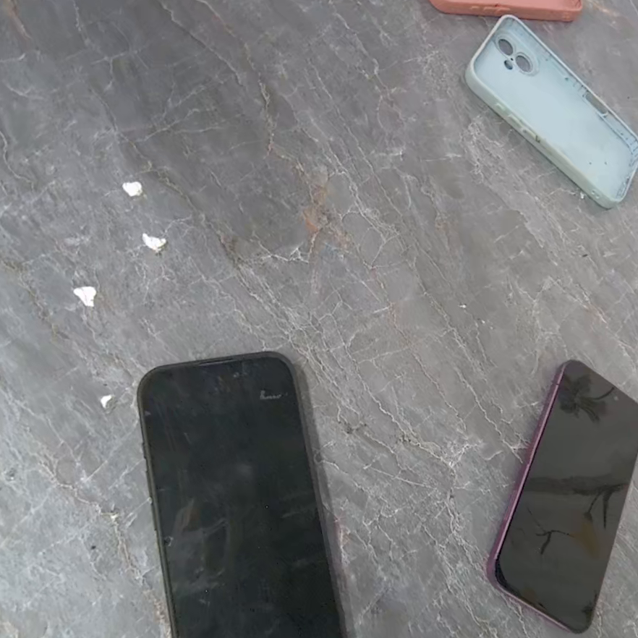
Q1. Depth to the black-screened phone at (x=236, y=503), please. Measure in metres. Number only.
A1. 0.231

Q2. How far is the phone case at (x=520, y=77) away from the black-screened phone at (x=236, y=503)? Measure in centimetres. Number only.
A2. 35.3

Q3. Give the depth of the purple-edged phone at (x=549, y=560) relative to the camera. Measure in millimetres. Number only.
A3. 282

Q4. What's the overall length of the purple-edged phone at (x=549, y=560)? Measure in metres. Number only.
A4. 0.144

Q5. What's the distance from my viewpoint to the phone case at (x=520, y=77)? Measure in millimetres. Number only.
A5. 374

